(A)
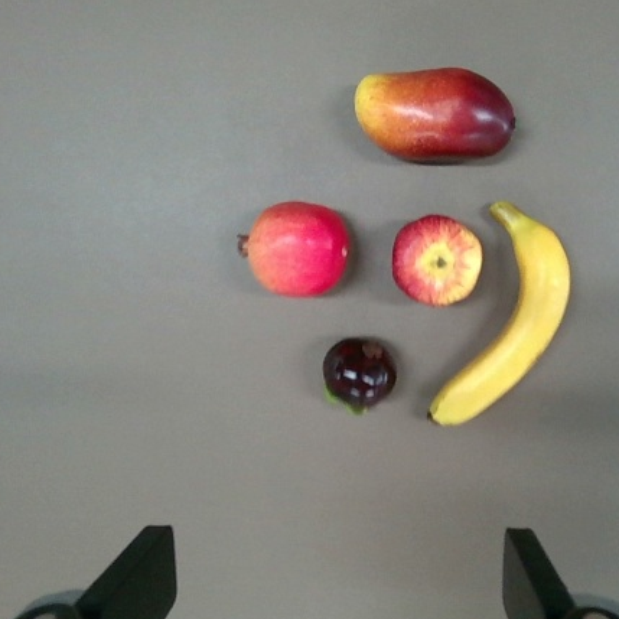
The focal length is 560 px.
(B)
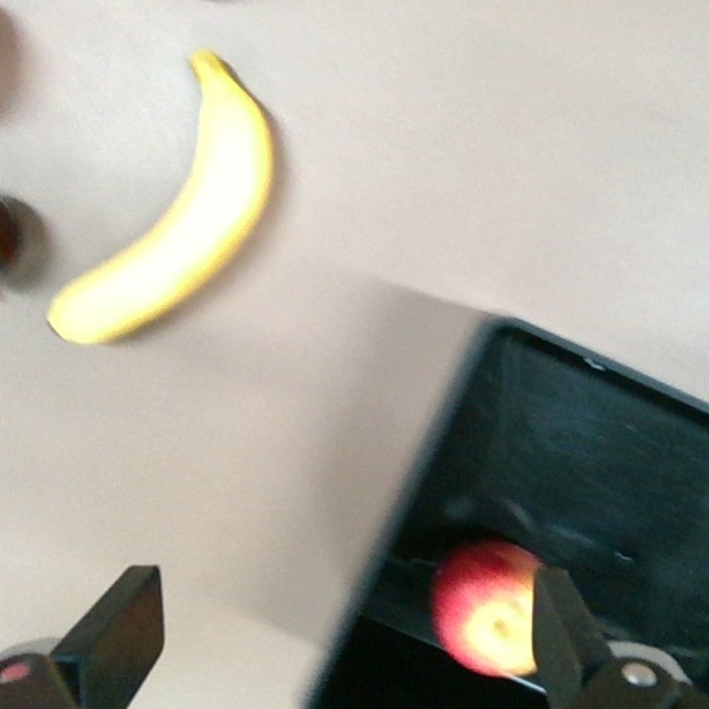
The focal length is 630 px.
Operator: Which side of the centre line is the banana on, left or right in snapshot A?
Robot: right
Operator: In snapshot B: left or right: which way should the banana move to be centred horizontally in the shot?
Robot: right
